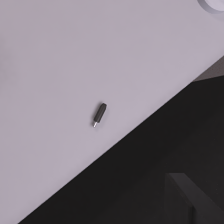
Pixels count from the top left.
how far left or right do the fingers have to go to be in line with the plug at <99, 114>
1.7 cm to the right
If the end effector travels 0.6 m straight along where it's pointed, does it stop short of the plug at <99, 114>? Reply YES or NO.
NO
